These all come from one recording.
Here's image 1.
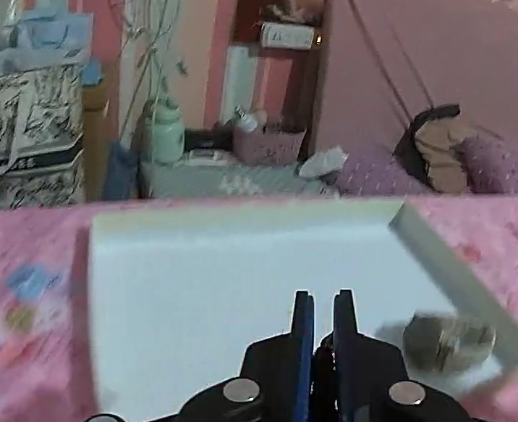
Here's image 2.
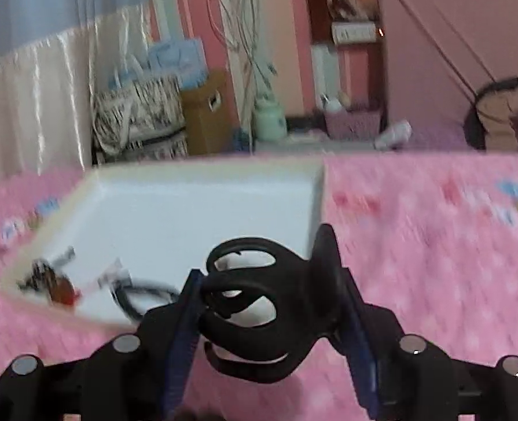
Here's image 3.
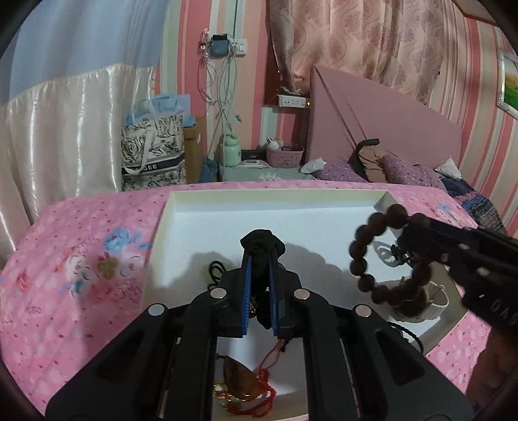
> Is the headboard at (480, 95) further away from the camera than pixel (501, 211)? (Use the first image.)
Yes.
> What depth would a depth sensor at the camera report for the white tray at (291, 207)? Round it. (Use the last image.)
About 0.27 m.
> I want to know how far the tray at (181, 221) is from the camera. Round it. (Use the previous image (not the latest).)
About 0.40 m.
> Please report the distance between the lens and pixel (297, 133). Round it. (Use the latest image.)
About 1.08 m.
